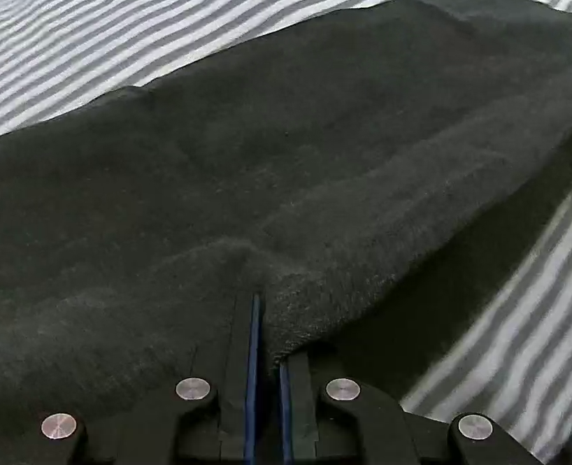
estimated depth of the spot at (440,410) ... 16.9 cm
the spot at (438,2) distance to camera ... 30.0 cm
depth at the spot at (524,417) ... 16.5 cm
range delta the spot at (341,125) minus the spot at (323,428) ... 15.6 cm
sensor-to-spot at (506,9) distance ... 30.5 cm
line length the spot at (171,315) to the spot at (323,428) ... 11.2 cm
